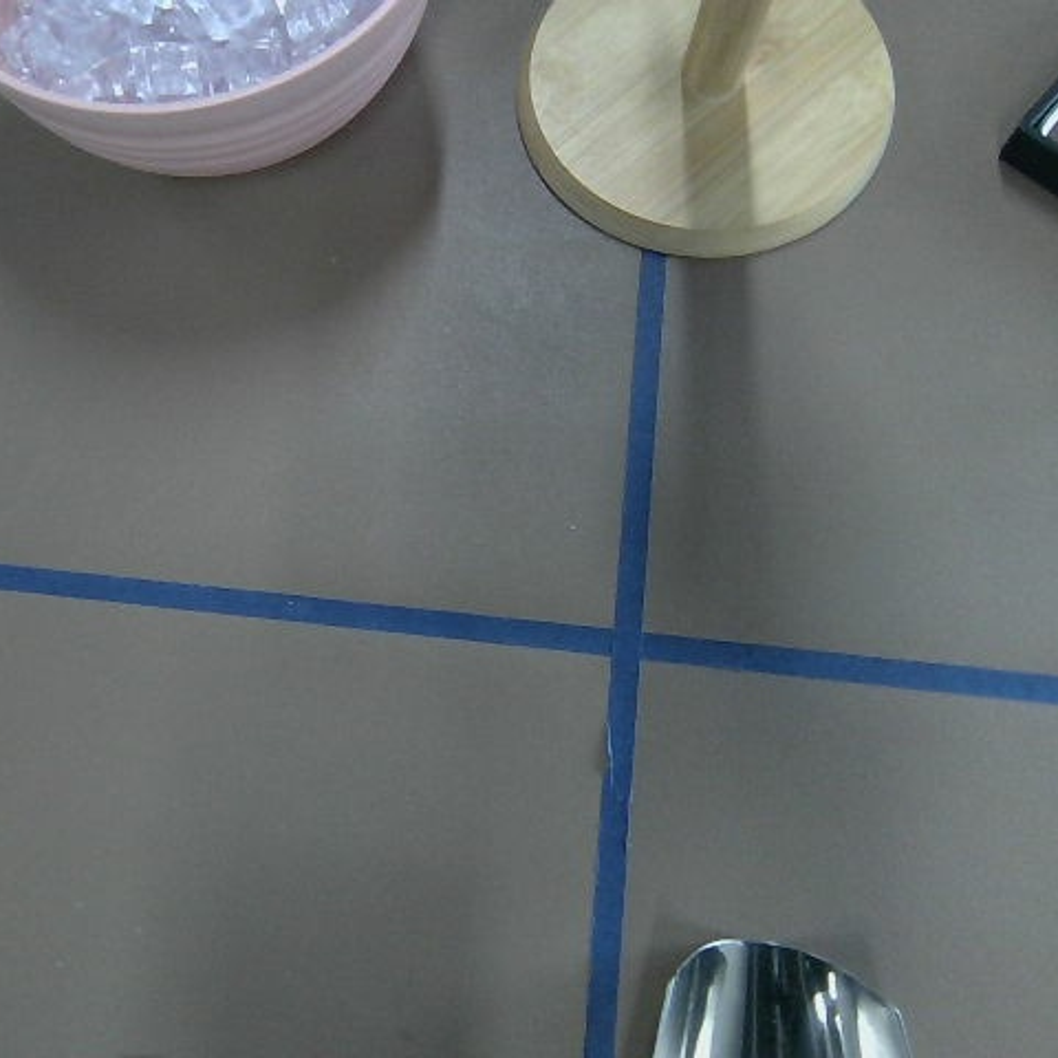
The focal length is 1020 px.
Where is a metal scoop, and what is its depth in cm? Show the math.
Position in the image: (743, 997)
Edge pixels: (666, 998), (880, 998)
Apparent size = 880 - 666 = 214 px
Real size: about 6.7 cm
Depth = focal length * real size / apparent size = 1020 * 6.7 / 214 = 31.9 cm
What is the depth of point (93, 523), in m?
0.394
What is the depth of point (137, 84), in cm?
38.0
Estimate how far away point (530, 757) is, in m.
0.359
